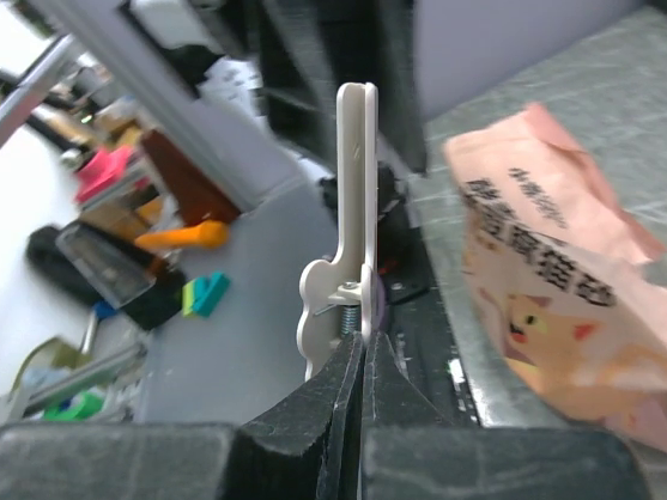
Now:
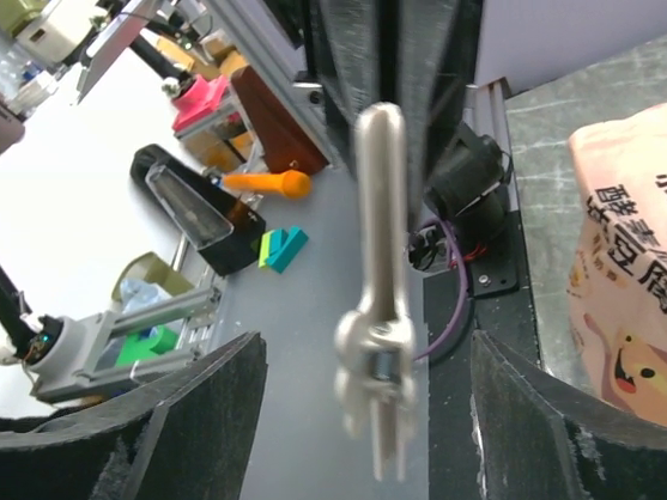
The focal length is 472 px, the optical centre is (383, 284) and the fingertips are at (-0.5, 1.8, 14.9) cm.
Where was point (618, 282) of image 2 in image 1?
[495, 250]
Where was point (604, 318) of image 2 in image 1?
[493, 286]
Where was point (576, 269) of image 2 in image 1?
[465, 251]
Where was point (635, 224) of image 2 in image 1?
[499, 205]
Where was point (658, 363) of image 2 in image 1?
[535, 308]
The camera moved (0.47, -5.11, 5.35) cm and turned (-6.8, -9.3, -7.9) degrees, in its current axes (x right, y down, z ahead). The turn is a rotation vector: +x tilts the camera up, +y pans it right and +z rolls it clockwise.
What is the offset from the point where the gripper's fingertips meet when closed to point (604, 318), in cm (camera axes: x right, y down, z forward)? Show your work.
Same point in image 1: (493, 286)
Lens distortion: small
Without the rotation = (493, 286) rotated by (6.8, 9.3, 7.9) degrees = (581, 250)
Parallax in y = 250 − 318 = -68 px
Pixels from centre = 250 − 284 = -34 px
Depth = (focal length × move down − pixels from centre × move ahead) ÷ parallax = (472 × (-5.11) − (-34) × 5.35) ÷ (-68) = (-2411.92 − (-181.9)) ÷ (-68) = -2230.02 ÷ (-68) = 32.8 cm
Right of the camera = (x − centre x) × depth ÷ focal length = (604 − 383) × 32.8 ÷ 472 = 15.4 cm
Down from the camera = (y − centre y) × depth ÷ focal length = (318 − 284) × 32.8 ÷ 472 = 2.4 cm
From the fingertips = (right, down, depth) − fingertips = (15.4, 2.4, 32.8) − (-0.5, 1.8, 14.9) = (15.9, 0.6, 17.9) cm
Between the fingers? no
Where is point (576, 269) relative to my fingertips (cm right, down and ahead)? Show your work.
Same point in image 1: (465, 251)
Lens distortion: small
Without the rotation = (465, 251) rotated by (6.8, 9.3, 7.9) degrees = (557, 209)
Parallax in y = 209 − 269 = -60 px
Pixels from centre = 209 − 284 = -75 px
Depth = (focal length × move down − pixels from centre × move ahead) ÷ parallax = (472 × (-5.11) − (-75) × 5.35) ÷ (-60) = (-2411.92 − (-401.25)) ÷ (-60) = -2010.67 ÷ (-60) = 33.5 cm
Right of the camera = (x − centre x) × depth ÷ focal length = (576 − 383) × 33.5 ÷ 472 = 13.7 cm
Down from the camera = (y − centre y) × depth ÷ focal length = (269 − 284) × 33.5 ÷ 472 = -1.1 cm
From the fingertips = (right, down, depth) − fingertips = (13.7, -1.1, 33.5) − (-0.5, 1.8, 14.9) = (14.2, -2.9, 18.6) cm
Between the fingers? no
